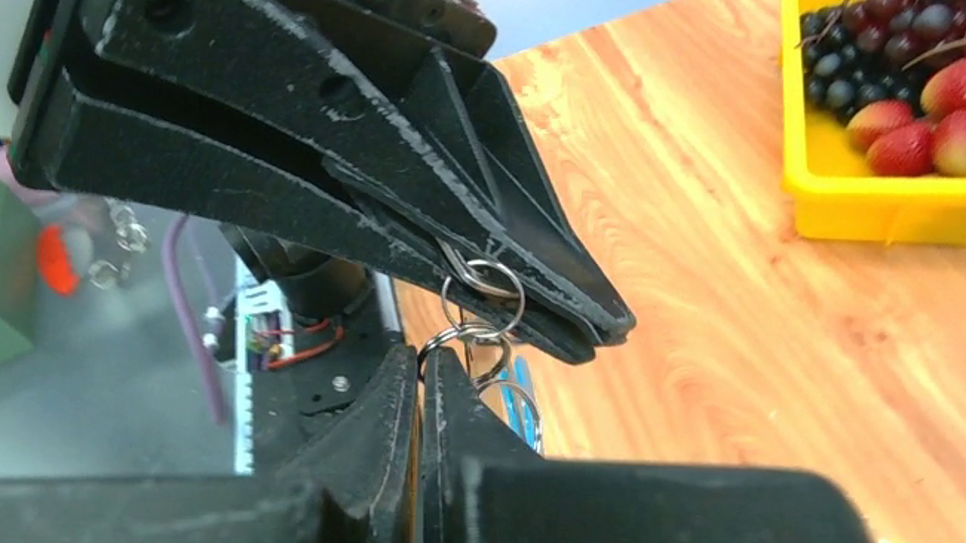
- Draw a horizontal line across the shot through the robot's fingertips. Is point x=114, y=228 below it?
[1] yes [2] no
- 2
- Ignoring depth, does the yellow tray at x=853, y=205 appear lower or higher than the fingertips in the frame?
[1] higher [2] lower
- 1
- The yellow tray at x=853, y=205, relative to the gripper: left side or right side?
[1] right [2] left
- 1
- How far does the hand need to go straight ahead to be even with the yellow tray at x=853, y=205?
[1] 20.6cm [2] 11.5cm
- 1
